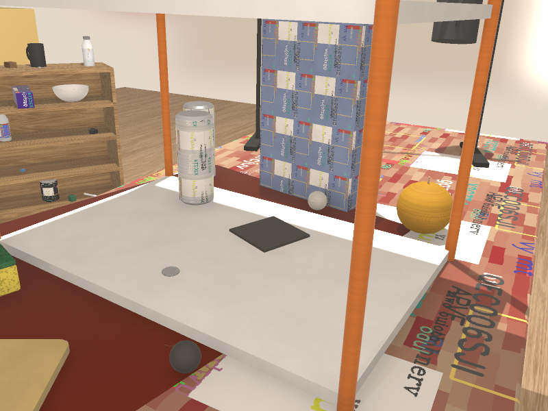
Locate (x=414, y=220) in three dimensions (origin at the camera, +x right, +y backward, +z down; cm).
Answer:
(19.2, -68.5, 2.0)

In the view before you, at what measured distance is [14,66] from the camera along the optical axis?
220.5cm

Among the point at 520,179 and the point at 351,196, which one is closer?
the point at 351,196

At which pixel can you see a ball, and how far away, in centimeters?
(185,356), 42.3 centimeters

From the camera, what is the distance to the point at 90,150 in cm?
259.3

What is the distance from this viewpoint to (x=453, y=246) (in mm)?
634

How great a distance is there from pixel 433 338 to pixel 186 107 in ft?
1.81

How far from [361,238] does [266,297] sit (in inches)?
8.41

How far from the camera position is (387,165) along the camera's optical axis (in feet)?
3.33

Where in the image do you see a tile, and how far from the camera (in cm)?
[269, 233], 66.2 cm

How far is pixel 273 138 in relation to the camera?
32.76 inches

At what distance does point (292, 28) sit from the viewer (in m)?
0.75

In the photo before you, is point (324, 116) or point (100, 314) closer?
point (100, 314)

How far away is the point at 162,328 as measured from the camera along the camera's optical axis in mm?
494

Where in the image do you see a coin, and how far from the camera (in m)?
(170, 271), 0.567 m

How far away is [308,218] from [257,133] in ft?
1.54

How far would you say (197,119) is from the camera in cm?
70.5

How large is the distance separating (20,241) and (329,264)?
38.5 cm

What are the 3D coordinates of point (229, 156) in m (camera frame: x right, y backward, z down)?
(-0.093, -1.042, -0.101)

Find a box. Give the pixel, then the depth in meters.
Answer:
(314, 107), 0.764 meters

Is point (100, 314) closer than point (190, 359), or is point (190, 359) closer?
point (190, 359)
